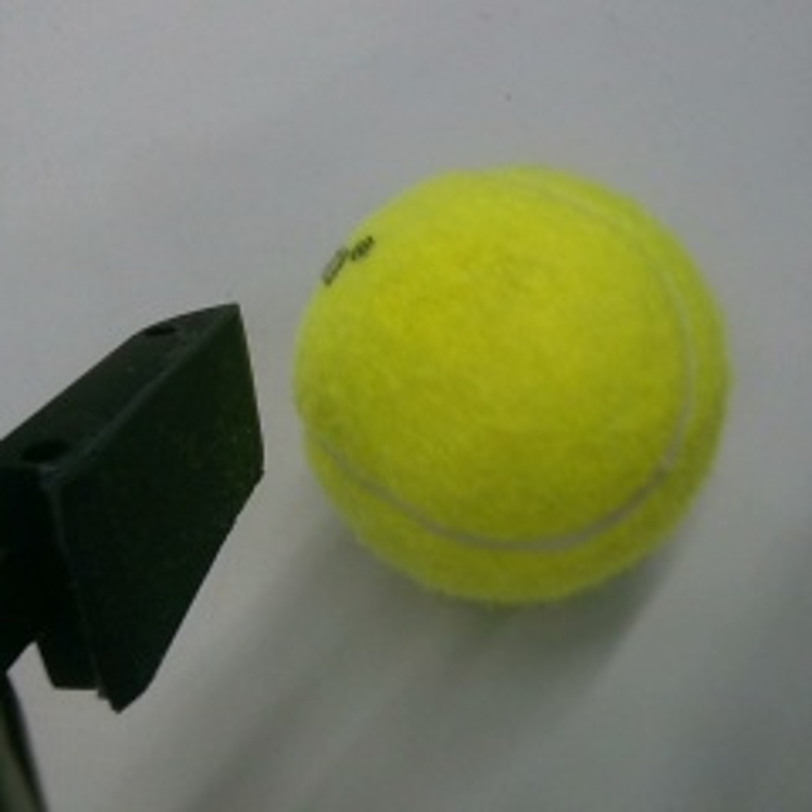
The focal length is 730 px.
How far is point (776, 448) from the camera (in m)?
0.155
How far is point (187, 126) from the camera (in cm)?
17.2
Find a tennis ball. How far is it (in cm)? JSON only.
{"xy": [512, 363], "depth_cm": 8.4}
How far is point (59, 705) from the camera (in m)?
0.119
